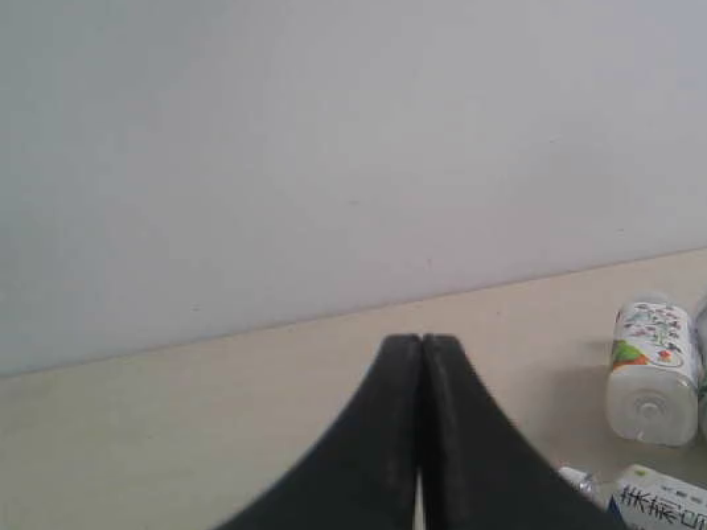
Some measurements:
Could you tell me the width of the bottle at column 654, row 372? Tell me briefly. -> Around 59 mm across.
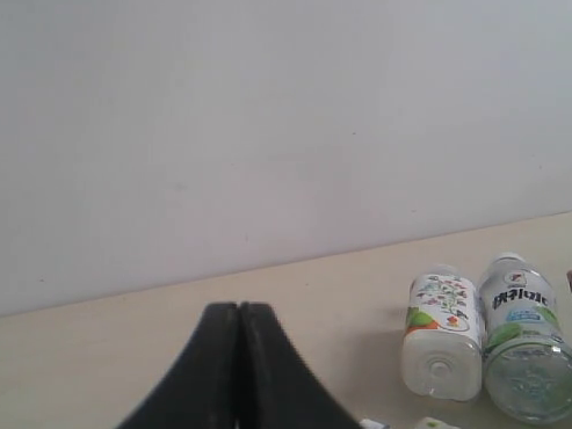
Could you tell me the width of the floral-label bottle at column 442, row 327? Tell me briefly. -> Around 63 mm across.
